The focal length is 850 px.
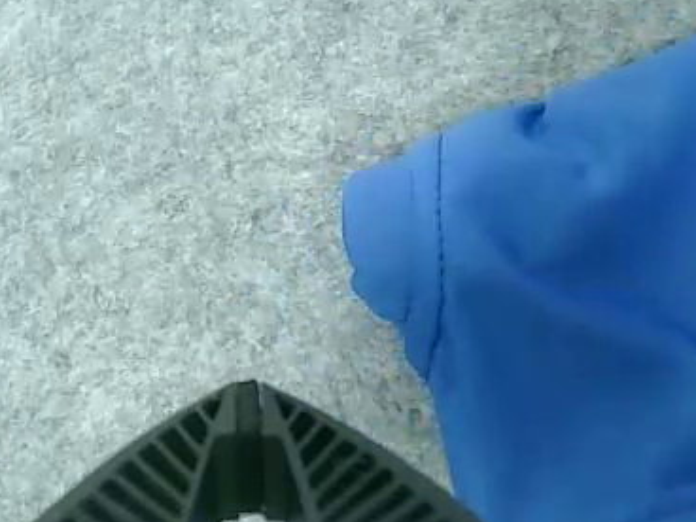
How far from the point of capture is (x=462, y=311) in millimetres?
197

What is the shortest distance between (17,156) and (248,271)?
93 mm

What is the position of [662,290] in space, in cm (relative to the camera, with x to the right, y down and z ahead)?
(7.0, 0.7, 19.4)

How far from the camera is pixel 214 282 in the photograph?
246 mm

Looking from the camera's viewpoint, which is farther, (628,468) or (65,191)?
(65,191)

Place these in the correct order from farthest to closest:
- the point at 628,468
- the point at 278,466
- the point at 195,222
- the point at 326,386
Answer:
the point at 195,222 → the point at 326,386 → the point at 628,468 → the point at 278,466

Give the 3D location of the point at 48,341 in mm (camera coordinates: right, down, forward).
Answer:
(-90, 24, 253)

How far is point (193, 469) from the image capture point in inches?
4.46

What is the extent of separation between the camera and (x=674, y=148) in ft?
0.638

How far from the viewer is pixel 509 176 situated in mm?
196

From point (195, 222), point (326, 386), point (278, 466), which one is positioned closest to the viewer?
point (278, 466)

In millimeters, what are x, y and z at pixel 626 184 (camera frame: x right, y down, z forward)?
(62, -17, 194)

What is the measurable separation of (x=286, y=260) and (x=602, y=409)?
0.315 feet

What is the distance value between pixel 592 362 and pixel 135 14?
184mm

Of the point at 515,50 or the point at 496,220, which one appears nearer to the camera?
the point at 496,220

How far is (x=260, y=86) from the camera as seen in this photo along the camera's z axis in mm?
260

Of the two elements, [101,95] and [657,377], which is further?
[101,95]

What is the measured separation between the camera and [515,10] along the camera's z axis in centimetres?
24.7

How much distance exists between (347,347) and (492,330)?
49mm

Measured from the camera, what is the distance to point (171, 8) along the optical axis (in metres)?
0.277

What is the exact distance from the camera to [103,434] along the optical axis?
0.241 m

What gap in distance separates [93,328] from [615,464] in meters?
0.149
